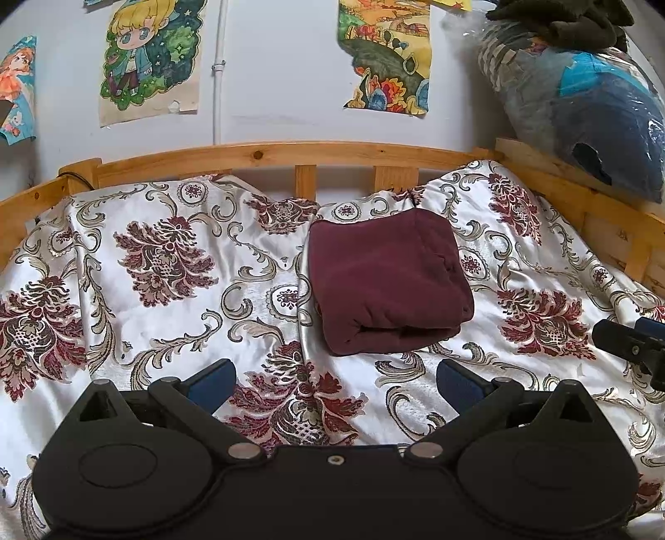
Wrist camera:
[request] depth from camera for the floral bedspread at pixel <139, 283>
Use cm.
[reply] 35.7 cm
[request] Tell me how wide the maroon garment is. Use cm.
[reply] 20.1 cm
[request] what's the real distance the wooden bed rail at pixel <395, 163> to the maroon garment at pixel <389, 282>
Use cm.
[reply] 44.2 cm
